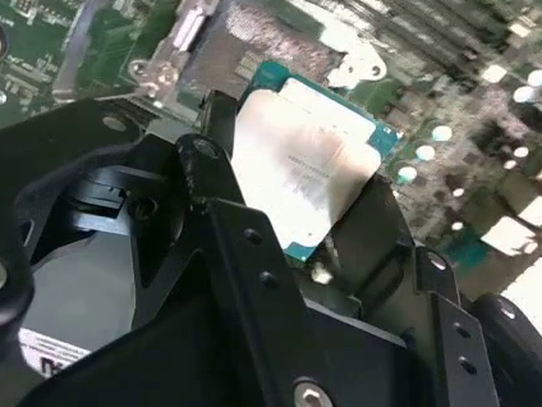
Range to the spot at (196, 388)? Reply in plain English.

The camera's distance to the spot at (196, 388) comes out to 0.067 metres.

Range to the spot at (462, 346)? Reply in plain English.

The camera's distance to the spot at (462, 346) comes out to 0.090 metres.

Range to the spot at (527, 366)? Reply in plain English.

The camera's distance to the spot at (527, 366) comes out to 0.101 metres.

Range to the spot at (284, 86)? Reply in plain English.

The camera's distance to the spot at (284, 86) comes out to 0.130 metres.

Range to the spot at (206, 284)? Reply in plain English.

The camera's distance to the spot at (206, 284) comes out to 0.084 metres.

